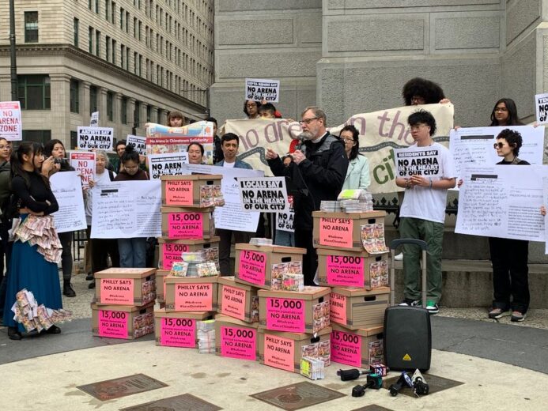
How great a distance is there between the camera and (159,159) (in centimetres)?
807

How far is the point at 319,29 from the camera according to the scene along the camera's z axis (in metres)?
13.0

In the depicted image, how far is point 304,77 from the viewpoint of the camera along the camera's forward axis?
13054mm

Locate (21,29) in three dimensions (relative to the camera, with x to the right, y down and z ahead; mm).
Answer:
(-19502, -13603, 50168)

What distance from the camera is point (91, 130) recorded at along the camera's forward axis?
449 inches

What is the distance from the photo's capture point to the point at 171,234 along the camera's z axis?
6622 mm

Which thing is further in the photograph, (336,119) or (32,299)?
(336,119)

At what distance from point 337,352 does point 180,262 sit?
176 cm

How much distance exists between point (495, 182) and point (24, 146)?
195 inches

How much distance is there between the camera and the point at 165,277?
20.4 ft

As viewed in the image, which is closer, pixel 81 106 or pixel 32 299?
pixel 32 299

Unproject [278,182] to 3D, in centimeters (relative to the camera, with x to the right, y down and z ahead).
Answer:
(4, -20, 579)

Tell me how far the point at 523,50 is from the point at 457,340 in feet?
17.1

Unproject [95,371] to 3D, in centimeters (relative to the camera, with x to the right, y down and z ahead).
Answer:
(-147, 136, 532)

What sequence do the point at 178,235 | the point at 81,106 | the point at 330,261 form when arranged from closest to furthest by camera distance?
the point at 330,261
the point at 178,235
the point at 81,106

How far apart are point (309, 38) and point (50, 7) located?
1690 inches

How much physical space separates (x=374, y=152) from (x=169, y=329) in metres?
4.22

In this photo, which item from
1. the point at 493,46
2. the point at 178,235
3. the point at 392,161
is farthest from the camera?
the point at 493,46

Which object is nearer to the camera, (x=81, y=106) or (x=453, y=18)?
(x=453, y=18)

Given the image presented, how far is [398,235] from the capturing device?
8.53m

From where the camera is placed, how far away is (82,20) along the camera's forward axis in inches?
2114

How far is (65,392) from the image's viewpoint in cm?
478

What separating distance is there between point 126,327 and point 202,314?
2.96 ft
